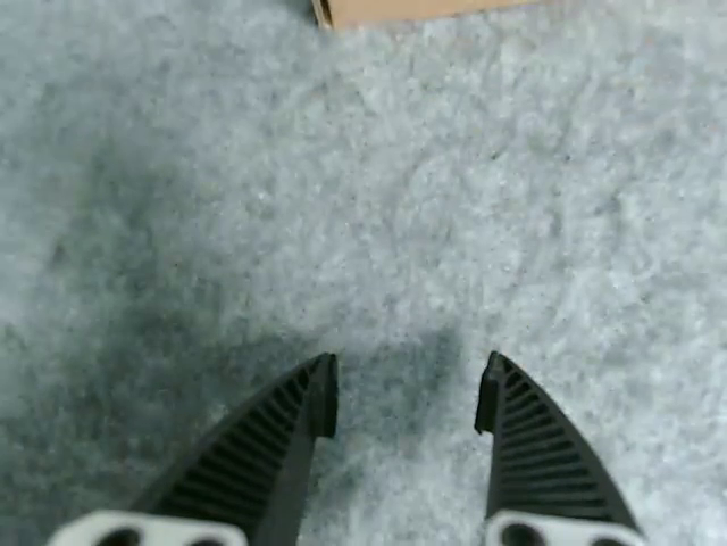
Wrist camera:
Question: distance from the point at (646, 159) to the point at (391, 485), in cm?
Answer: 11.1 centimeters

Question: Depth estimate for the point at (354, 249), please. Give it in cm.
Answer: 14.0 centimeters

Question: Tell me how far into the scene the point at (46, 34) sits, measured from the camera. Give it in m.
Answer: 0.157 meters

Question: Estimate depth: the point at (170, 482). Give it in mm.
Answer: 82 millimeters

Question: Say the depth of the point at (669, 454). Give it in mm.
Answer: 127 millimeters

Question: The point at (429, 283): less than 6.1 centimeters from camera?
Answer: no

